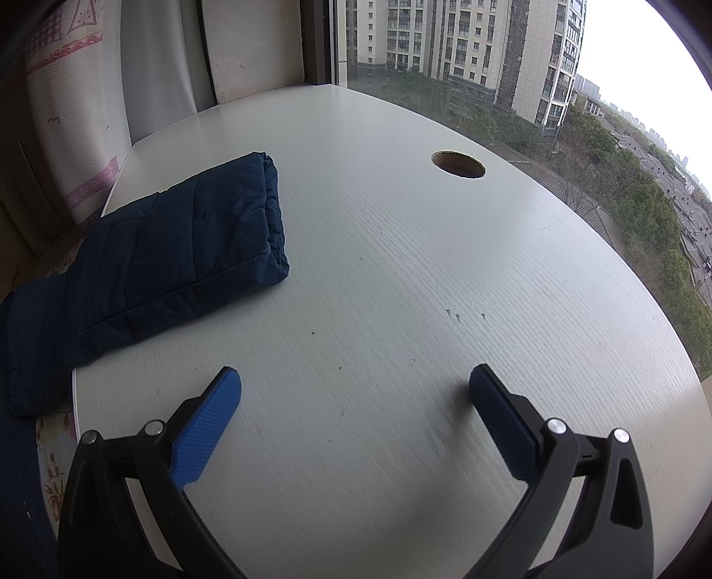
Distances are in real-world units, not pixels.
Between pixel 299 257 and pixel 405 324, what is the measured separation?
0.242 feet

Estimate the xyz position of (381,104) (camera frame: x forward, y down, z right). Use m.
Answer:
(0.355, -0.293, 0.042)

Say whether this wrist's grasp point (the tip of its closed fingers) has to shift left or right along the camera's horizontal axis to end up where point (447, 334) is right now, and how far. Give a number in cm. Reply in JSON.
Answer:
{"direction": "right", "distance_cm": 4.6}

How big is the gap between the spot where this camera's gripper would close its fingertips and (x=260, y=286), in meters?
0.065

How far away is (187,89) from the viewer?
0.365 m

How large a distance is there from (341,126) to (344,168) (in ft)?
0.362

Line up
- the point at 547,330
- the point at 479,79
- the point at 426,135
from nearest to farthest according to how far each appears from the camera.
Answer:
the point at 547,330 → the point at 426,135 → the point at 479,79

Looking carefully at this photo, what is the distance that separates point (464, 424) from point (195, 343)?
0.457ft

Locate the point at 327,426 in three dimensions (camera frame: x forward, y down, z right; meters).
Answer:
(0.107, 0.057, -0.012)

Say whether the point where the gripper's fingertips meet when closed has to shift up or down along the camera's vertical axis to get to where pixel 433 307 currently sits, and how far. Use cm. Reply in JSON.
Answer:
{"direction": "up", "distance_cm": 2.9}

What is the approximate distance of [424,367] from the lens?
12.2 centimetres

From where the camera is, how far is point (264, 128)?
0.974 ft

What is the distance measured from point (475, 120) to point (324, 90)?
16.82 inches

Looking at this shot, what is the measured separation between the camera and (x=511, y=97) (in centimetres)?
45.2

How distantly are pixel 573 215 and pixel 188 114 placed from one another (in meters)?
0.673

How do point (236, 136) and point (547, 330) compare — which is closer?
point (547, 330)

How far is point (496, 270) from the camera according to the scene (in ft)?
0.513

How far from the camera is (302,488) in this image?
0.091 metres

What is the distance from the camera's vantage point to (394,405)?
112 millimetres

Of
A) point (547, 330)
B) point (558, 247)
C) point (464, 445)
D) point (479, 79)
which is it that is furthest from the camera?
point (479, 79)

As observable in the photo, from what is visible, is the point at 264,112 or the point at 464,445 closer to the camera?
the point at 464,445

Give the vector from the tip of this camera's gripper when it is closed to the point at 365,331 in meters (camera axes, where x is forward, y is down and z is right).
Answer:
(0.004, -0.018, 0.004)

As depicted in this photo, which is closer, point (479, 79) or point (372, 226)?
point (372, 226)

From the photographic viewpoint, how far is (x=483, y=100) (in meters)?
0.526

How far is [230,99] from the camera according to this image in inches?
16.92

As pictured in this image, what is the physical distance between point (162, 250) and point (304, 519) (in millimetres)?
162

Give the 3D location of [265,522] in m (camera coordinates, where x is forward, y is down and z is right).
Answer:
(0.081, 0.096, -0.037)
